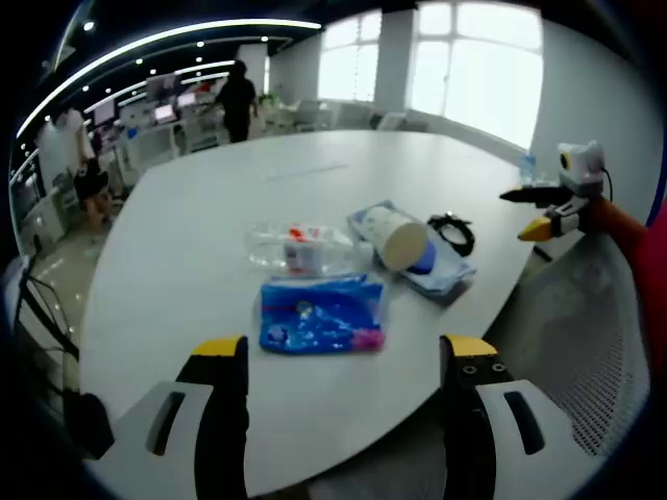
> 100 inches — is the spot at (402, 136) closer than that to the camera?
yes
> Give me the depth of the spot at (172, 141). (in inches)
approximately 63.1 inches
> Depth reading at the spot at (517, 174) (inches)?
approximately 43.0 inches
